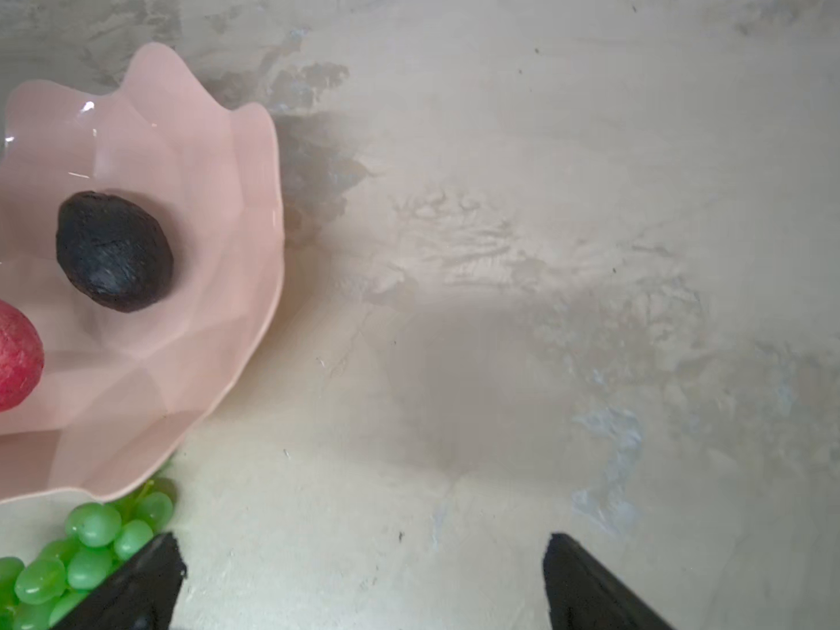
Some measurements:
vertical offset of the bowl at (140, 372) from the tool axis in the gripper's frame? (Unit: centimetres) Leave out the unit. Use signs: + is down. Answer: 4.0
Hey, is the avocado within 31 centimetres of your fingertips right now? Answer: yep
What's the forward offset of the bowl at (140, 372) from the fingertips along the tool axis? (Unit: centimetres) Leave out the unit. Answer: 15.1
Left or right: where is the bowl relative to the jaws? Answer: left
